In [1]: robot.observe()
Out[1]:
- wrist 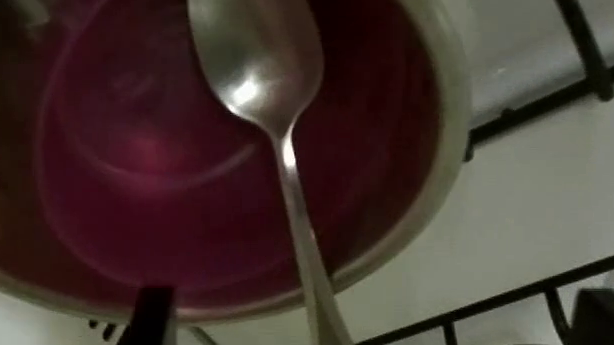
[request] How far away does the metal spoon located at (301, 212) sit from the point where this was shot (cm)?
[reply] 25.1 centimeters
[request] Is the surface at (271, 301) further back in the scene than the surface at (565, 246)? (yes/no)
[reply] No
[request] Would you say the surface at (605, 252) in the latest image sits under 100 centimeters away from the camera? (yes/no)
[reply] Yes
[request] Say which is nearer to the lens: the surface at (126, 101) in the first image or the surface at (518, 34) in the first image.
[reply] The surface at (126, 101) in the first image
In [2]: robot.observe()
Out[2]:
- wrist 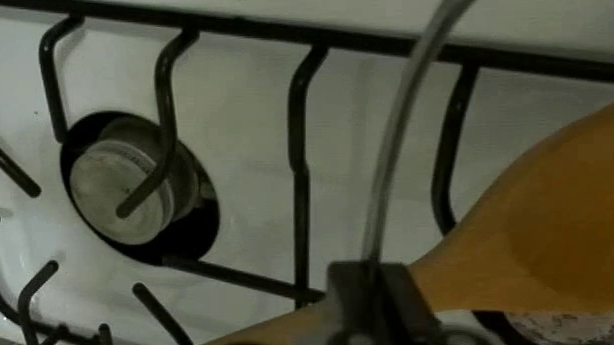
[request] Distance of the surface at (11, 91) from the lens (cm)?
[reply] 37.0 centimeters
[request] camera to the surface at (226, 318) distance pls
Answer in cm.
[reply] 40.4 centimeters
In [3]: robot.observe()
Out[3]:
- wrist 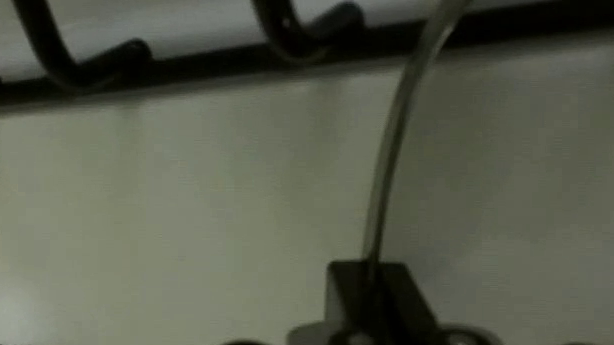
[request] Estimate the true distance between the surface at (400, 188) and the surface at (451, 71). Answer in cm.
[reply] 3.0 centimeters
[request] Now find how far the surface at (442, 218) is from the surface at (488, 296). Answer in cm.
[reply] 2.2 centimeters
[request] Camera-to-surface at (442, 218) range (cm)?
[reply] 16.9 centimeters
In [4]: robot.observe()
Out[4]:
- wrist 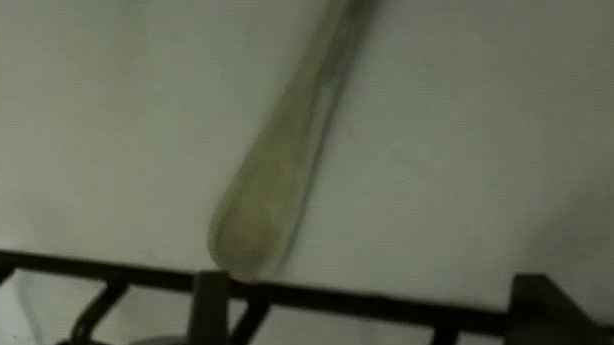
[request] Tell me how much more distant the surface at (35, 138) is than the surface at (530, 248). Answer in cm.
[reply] 5.0 centimeters
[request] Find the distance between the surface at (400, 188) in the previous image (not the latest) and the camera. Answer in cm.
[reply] 16.9 centimeters
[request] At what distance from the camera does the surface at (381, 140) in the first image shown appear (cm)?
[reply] 25.3 centimeters
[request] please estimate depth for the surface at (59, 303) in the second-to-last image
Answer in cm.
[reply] 24.7 centimeters
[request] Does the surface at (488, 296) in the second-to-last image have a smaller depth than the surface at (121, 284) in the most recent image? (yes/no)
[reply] Yes
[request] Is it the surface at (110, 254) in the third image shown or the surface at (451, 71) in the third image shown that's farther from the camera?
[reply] The surface at (110, 254) in the third image shown
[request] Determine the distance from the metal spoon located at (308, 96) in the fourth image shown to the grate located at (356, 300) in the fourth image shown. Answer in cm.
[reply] 6.2 centimeters
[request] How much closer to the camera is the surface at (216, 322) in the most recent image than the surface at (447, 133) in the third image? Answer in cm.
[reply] 2.4 centimeters
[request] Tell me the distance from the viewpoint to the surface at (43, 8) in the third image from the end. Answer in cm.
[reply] 33.0 centimeters
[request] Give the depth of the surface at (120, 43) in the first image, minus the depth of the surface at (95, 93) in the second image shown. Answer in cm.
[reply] -11.4 centimeters
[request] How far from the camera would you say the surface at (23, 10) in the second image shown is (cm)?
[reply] 34.0 centimeters
